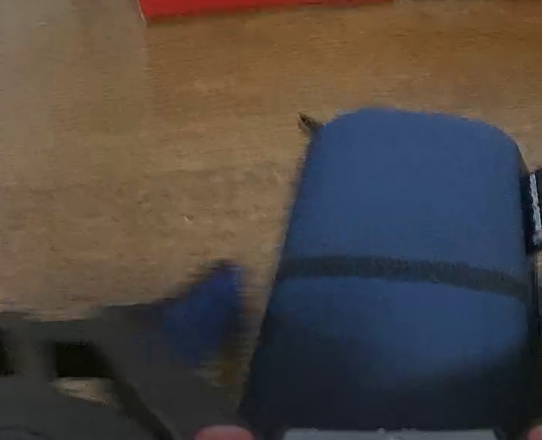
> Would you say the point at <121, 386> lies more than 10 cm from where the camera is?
no
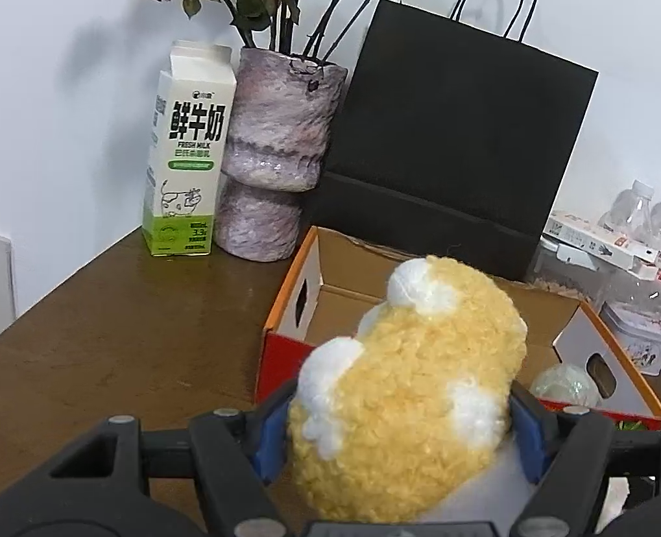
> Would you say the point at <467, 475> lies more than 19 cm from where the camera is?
no
